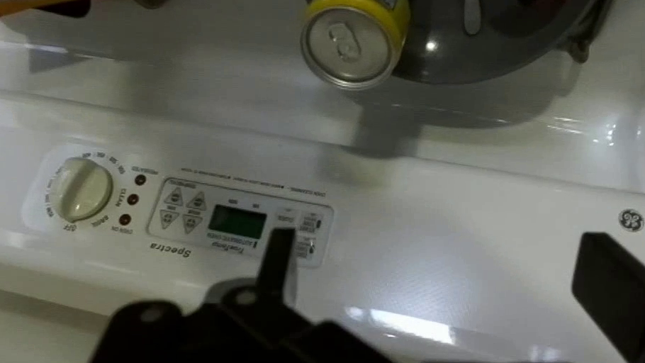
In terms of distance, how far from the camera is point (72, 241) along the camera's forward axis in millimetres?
434

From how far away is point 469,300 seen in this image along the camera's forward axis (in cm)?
36.8

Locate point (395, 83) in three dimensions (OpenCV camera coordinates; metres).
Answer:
(0.074, -0.100, 0.531)

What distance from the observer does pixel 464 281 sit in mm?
375

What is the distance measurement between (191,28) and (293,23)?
0.115 meters

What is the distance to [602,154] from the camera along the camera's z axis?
0.490 meters

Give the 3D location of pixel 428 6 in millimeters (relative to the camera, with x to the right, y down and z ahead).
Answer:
(84, -139, 416)

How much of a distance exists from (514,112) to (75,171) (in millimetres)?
412

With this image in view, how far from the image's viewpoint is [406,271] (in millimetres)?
385

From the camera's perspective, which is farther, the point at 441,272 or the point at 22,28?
the point at 22,28

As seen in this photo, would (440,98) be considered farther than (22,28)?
No

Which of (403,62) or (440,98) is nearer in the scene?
(403,62)

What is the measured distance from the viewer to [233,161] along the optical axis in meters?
0.449

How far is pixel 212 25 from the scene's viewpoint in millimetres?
540

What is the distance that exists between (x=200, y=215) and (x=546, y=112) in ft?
1.125

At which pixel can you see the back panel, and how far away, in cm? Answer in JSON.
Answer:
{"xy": [476, 224], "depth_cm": 39.5}

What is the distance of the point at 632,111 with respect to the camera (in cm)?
47.5

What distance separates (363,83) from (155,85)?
348 mm
